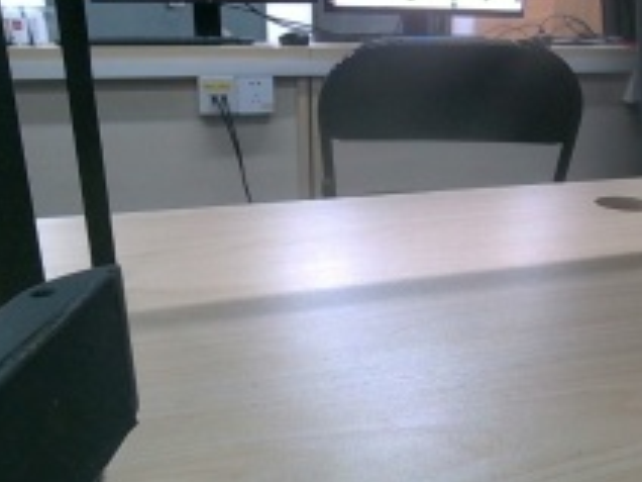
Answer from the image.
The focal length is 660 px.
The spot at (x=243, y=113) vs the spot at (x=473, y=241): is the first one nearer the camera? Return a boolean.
false

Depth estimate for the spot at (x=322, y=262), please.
43.2 centimetres

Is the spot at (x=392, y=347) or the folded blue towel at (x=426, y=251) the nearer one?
I'd need a view that shows the folded blue towel, and this one doesn't.

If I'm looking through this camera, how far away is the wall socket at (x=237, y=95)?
153.6 centimetres

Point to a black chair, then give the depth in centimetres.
(x=449, y=110), 110.2 centimetres

